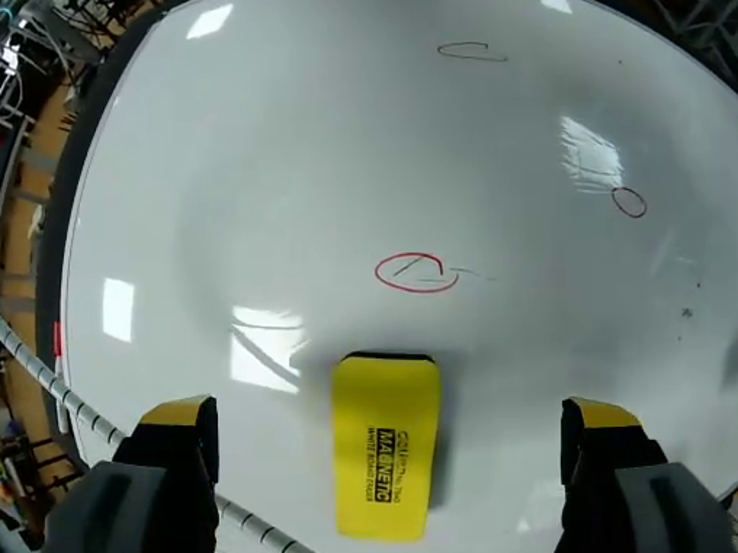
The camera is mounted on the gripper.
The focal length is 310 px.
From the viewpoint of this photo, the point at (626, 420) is 2.3 inches away.
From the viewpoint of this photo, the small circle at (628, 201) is 5.7 inches away.
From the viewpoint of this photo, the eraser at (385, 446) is 5.0 inches away.
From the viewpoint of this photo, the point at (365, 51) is 6.9 inches away.
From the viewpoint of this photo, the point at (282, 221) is 6.7 inches away.
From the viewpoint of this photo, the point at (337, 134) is 6.7 inches away.
